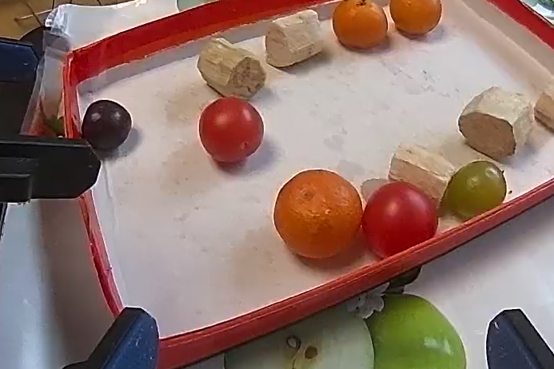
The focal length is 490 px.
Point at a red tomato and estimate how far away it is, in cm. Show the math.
Location: (397, 221)
Edges: (363, 230), (431, 201)
Apparent size = √((431 - 363)² + (230 - 201)²) = 74 px
Real size ≈ 3.0 cm
Depth = focal length × real size / apparent size = 490 × 3.0 / 74 = 19.9 cm
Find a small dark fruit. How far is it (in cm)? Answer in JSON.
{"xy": [109, 124], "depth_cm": 23.7}
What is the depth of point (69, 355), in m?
0.171
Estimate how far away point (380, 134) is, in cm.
26.0
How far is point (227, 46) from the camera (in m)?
0.262
